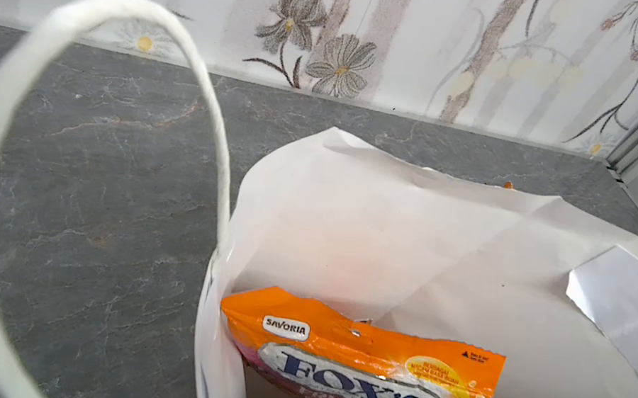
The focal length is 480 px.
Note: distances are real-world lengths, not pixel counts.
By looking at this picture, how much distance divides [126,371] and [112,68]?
1.137 ft

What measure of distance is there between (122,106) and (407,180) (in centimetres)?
41.1

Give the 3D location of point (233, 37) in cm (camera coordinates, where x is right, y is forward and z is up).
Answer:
(-12.0, 63.5, 21.1)

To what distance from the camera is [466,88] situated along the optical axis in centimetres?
78.7

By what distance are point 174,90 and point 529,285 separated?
0.449m

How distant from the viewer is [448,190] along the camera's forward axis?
8.58 inches

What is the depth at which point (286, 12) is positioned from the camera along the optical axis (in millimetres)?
626

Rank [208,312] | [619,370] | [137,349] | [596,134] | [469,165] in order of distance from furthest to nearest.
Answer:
[596,134] > [469,165] > [137,349] > [619,370] > [208,312]

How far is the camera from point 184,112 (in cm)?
55.0

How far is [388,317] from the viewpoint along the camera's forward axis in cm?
27.7

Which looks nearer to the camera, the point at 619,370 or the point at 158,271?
the point at 619,370

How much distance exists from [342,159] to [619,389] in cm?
18.0

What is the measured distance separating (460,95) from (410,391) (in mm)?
633

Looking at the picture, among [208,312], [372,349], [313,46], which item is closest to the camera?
[208,312]

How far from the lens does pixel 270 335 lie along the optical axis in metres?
0.223

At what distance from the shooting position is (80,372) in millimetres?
341

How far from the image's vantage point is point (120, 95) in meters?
0.524

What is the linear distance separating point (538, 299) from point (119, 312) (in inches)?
11.75

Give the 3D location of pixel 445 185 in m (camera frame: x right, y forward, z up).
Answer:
(0.055, 0.218, 0.006)

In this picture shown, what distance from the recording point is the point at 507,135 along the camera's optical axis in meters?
0.887

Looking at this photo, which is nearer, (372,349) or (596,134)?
(372,349)

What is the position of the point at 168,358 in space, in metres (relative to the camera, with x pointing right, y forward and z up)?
(-0.120, 0.375, -0.116)

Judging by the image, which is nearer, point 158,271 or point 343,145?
point 343,145
